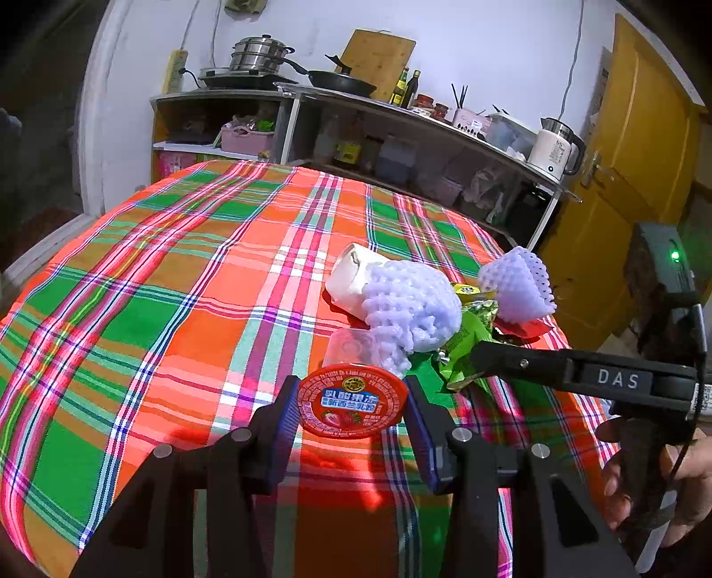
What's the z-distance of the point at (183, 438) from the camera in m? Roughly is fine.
0.10 m
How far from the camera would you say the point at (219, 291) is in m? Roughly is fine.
0.18 m
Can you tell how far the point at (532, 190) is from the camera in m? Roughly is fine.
1.07 m
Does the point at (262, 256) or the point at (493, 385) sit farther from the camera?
the point at (262, 256)
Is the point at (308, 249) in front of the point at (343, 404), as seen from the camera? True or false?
false
